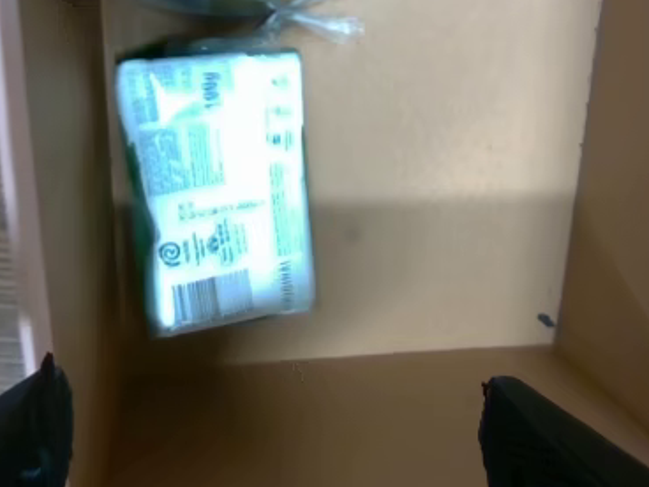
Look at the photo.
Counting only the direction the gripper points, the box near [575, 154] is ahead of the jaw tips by 13.9 cm.
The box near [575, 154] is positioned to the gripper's right.
